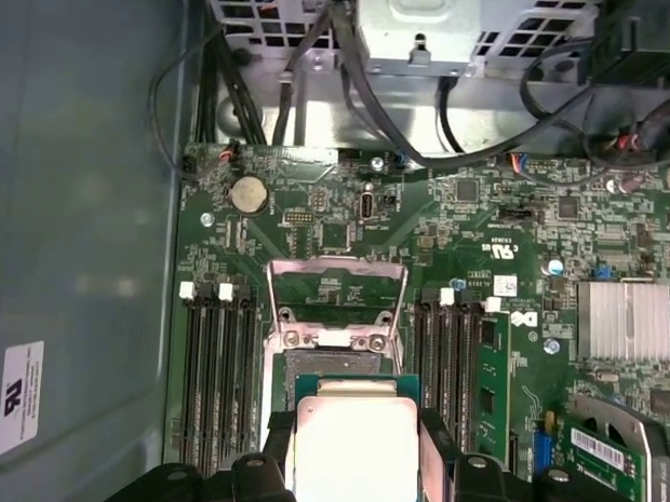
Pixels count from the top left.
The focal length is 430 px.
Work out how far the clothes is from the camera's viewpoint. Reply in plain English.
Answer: I don't see any clothes in this image.
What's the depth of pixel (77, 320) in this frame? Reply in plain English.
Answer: The depth is 15.2 cm.
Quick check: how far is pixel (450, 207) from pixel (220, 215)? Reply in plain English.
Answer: 12.9 cm
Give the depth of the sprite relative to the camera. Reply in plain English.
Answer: The camera can't see the sprite from here.
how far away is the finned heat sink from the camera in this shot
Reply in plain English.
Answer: Its depth is about 22.6 cm.
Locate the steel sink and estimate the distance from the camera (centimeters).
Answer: I can't tell, because I don't see any steel sink.
